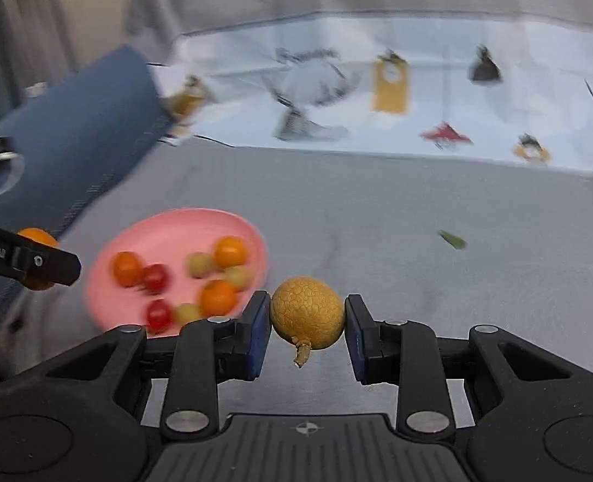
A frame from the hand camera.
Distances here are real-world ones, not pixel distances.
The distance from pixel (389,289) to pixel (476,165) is 26.1 centimeters.
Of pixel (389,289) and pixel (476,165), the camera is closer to pixel (389,289).
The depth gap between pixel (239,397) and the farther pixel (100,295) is 8.3 centimeters.
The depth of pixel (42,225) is 44.8 centimeters.
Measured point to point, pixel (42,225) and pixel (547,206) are 63.7 centimeters apart.
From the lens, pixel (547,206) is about 44.2 centimeters away.
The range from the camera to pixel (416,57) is 64.0 centimeters.
